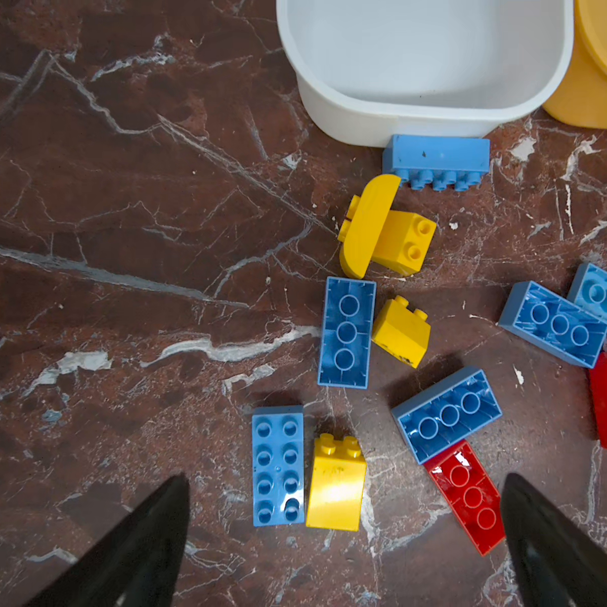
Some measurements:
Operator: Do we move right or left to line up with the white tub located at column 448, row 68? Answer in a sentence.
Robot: With respect to the fingers, the white tub is located on the right.
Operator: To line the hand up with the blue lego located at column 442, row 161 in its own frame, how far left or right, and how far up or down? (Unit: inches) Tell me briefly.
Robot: It's 2.6 inches right and 2.6 inches up.
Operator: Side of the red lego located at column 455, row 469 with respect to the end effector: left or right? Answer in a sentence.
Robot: With respect to the fingers, the red lego located at column 455, row 469 is located on the right.
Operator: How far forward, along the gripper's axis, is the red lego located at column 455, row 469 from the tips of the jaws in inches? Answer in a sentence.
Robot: Only counting the approach direction, the red lego located at column 455, row 469 is forward of the fingertip plane by 3.8 inches.
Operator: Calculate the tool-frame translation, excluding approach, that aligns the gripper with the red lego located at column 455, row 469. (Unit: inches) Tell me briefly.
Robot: It's 3.0 inches right and 4.3 inches down.
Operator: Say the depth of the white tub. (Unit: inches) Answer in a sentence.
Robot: The distance between the lens and the white tub is 9.8 inches.
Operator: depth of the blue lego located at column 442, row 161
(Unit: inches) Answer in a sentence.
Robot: The camera sees the blue lego located at column 442, row 161 at a depth of 8.5 inches.
